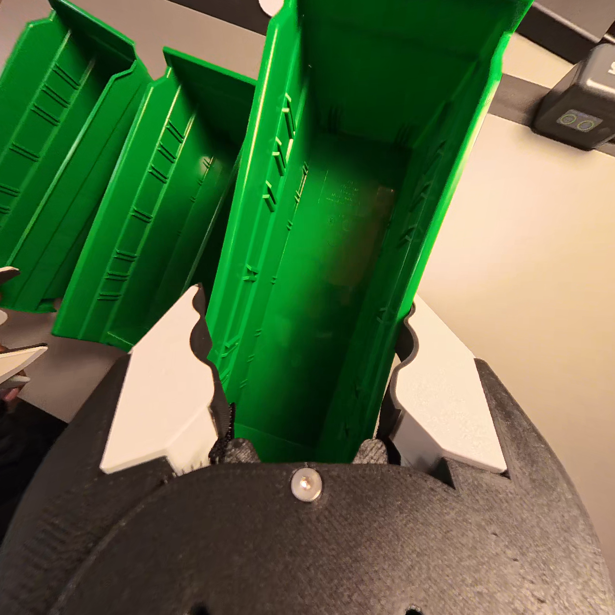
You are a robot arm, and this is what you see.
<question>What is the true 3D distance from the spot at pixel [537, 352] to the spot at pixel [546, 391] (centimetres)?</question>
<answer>Somewhere around 4.5 centimetres.</answer>
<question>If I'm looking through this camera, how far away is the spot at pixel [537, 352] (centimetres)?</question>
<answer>Approximately 29.5 centimetres.</answer>
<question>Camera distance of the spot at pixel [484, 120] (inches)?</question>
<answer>Approximately 11.8 inches.</answer>
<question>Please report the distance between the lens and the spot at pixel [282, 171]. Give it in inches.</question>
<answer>Roughly 6.1 inches.</answer>
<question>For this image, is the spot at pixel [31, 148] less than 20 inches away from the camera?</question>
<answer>yes</answer>
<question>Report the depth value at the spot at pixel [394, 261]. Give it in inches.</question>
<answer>It's roughly 5.8 inches from the lens.</answer>
